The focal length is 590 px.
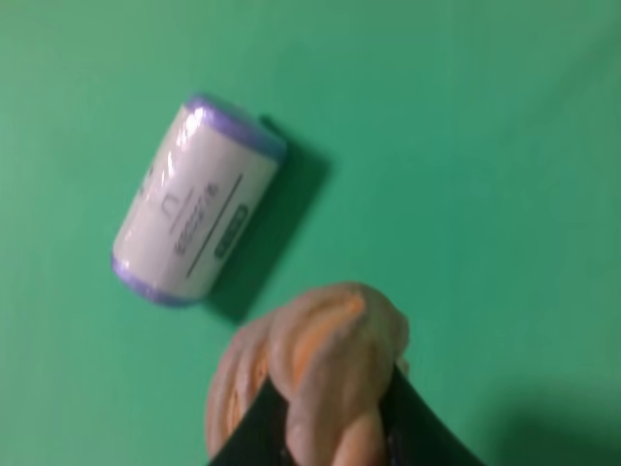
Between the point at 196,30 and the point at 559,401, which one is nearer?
the point at 559,401

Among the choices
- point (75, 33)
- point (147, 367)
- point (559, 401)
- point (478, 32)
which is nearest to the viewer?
point (559, 401)

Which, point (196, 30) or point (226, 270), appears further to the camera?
point (196, 30)

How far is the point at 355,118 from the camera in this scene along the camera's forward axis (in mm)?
341

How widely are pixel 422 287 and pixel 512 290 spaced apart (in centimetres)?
4.5

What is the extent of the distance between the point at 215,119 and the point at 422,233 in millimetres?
126

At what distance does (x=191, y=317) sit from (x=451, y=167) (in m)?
0.195

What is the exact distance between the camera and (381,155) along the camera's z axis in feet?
1.073

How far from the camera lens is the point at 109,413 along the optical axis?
16.51 inches

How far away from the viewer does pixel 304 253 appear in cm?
34.6

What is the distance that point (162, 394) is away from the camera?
39.3 cm

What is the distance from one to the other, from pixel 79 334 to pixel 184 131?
0.212 metres

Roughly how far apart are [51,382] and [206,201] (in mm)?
237

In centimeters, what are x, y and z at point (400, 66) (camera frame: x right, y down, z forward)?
(4.9, -9.3, 33.0)

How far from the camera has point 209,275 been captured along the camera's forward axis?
0.348 meters

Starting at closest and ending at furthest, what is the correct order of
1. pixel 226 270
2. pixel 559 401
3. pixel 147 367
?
pixel 559 401 → pixel 226 270 → pixel 147 367

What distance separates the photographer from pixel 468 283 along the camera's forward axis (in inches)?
11.37

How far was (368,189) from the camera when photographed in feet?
1.077

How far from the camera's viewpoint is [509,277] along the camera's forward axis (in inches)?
10.96

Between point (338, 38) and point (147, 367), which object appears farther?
point (147, 367)

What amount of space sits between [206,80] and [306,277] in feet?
0.550

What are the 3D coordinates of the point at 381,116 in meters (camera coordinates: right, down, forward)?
(0.039, -0.066, 0.331)

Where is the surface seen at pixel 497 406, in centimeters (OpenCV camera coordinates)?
(8.5, 7.9, 27.3)
